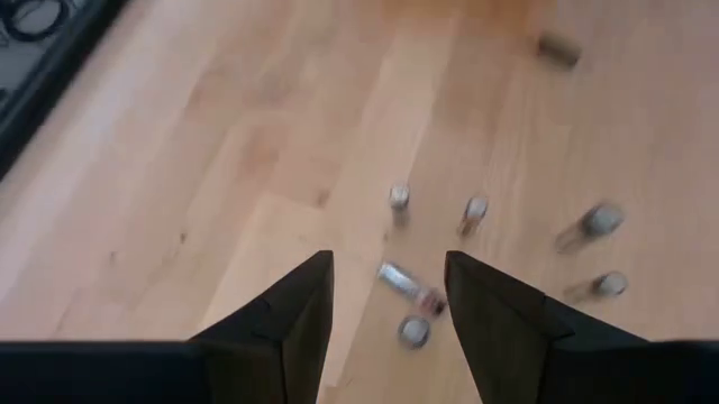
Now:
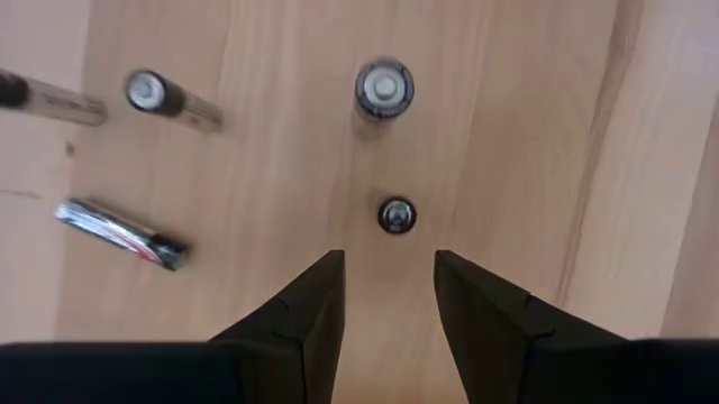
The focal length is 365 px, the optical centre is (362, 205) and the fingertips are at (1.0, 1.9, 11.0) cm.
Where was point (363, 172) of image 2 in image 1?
[562, 272]
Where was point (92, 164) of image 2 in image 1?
[396, 248]
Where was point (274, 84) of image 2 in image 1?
[507, 219]
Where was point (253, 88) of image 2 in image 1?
[493, 221]
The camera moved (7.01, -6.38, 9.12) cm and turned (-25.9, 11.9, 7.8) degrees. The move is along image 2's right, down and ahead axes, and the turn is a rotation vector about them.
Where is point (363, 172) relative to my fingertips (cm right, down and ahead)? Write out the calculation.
Match in image 1: (562, 272)
Lens distortion: small
Corrected for the turn = (562, 272) rotated by (25.9, -11.9, -7.8) degrees = (472, 83)
Disparity in x = 472 - 363 = 109 px
Pixels from centre = 472 - 362 = 110 px
Depth = (focal length × move right - pixels from centre × move ahead) / disparity = (365 × 7.01 - 110 × 9.12) / 109 = (2558.65 - 1003.2) / 109 = 1555.45 / 109 = 14.3 cm
Right of the camera = (x - centre x) × depth / focal length = (363 - 362) × 14.3 / 365 = 0.0 cm
Down from the camera = (y - centre y) × depth / focal length = (172 - 205) × 14.3 / 365 = -1.3 cm
Offset = (right, down, depth) - fingertips = (0.0, -1.3, 14.3) - (1.0, 1.9, 11.0) = (-1.0, -3.2, 3.3) cm
Between the fingers? no
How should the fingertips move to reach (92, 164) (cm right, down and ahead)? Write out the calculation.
Match in image 1: (396, 248)
Lens distortion: small
Corrected for the turn = (396, 248) rotated by (25.9, -11.9, -7.8) degrees = (313, 78)
Disparity in x = 313 - 92 = 221 px
Pixels from centre = 313 - 362 = -49 px
Depth = (focal length × move right - pixels from centre × move ahead) / disparity = (365 × 7.01 - (-49) × 9.12) / 221 = (2558.65 - (-446.88)) / 221 = 3005.53 / 221 = 13.6 cm
Right of the camera ≈ -10.2 cm
Down from the camera ≈ -1.6 cm
Offset = (right, down, depth) - fingertips = (-10.2, -1.6, 13.6) - (1.0, 1.9, 11.0) = (-11.2, -3.5, 2.6) cm
Between the fingers? no
